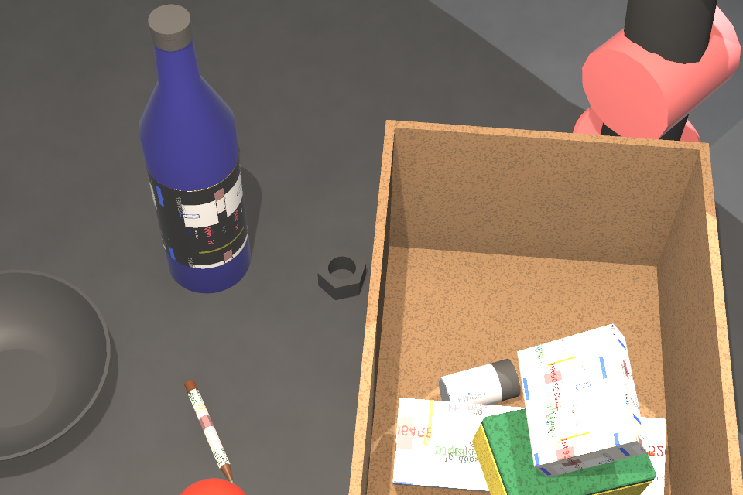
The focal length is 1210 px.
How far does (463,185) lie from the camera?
40.68 inches

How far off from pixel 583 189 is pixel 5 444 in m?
0.523

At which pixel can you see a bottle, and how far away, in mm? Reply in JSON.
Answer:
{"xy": [193, 164], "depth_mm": 938}

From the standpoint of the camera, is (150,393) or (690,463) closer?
(690,463)

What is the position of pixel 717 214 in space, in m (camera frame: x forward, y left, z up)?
(1.146, -0.326, 0.031)

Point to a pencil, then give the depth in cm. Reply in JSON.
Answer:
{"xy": [208, 428], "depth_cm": 100.1}

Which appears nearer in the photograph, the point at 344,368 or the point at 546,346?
the point at 546,346

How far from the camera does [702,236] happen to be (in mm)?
940

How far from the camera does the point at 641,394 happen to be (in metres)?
1.032

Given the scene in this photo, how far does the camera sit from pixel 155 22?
860mm

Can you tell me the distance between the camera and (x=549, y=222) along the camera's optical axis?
3.498 ft

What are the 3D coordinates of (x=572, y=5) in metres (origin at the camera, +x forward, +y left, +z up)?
(1.304, -0.216, 0.260)

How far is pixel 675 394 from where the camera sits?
0.992 meters

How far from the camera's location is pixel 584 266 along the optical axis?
1106 mm

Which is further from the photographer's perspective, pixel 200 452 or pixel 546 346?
pixel 200 452

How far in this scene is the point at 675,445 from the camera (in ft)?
3.209

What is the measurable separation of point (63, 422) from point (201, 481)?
0.141m

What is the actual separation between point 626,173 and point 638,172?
0.010m

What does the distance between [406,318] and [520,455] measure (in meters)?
0.230
